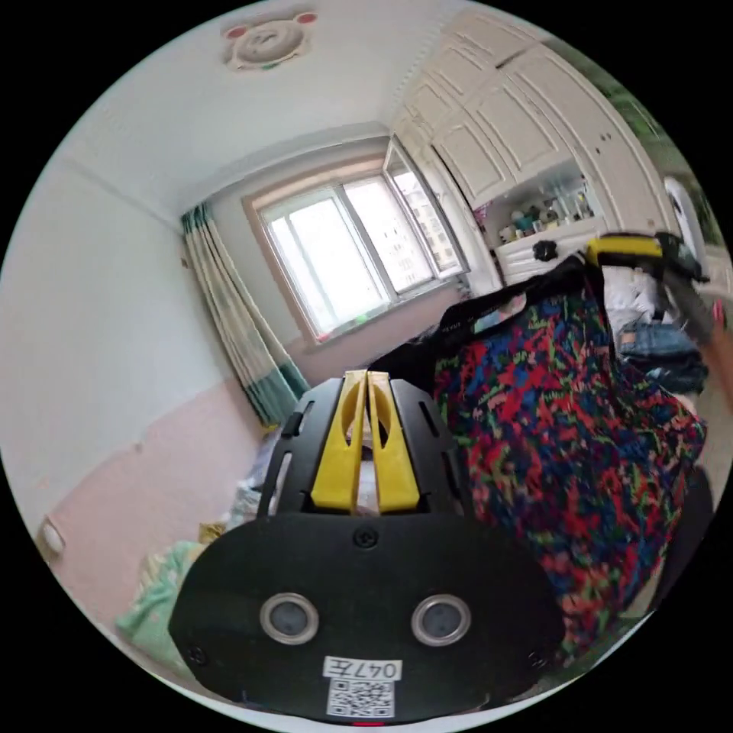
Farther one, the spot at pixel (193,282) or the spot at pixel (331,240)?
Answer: The spot at pixel (331,240)
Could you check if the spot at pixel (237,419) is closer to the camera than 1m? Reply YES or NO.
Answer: NO
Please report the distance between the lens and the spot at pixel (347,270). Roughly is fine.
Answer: 3.3m
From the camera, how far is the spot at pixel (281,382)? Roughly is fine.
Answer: 2.8m
